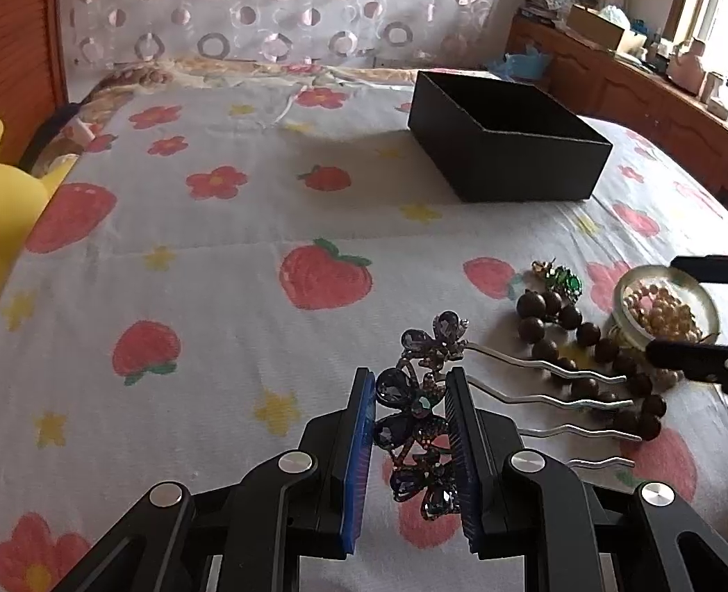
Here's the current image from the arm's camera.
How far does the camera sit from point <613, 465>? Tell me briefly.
The range from the camera to point <613, 465> is 16 centimetres.
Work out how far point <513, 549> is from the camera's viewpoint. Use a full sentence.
As far as I can tell, point <513, 549> is 6 centimetres from the camera.
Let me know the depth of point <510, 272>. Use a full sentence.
Seen from the camera, point <510, 272> lies at a depth of 24 centimetres.
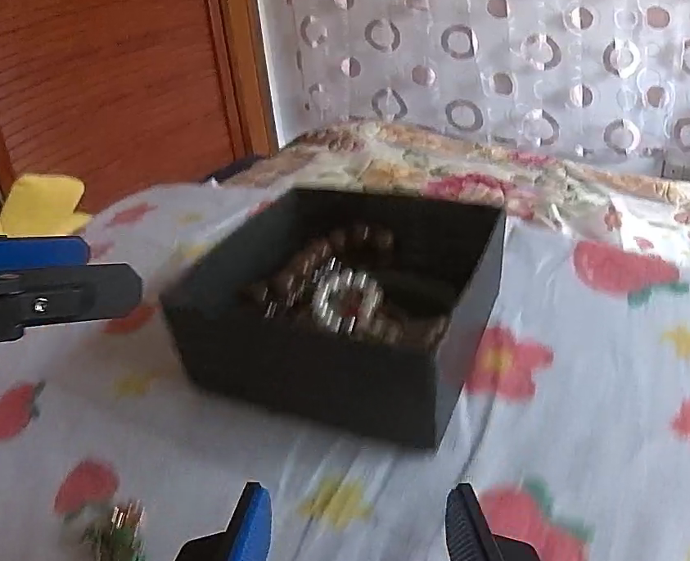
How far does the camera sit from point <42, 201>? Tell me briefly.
The range from the camera to point <42, 201> is 64 centimetres.
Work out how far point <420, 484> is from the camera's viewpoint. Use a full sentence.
As far as I can tell, point <420, 484> is 18 centimetres from the camera.
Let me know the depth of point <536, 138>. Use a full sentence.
Seen from the camera, point <536, 138> lies at a depth of 190 centimetres.
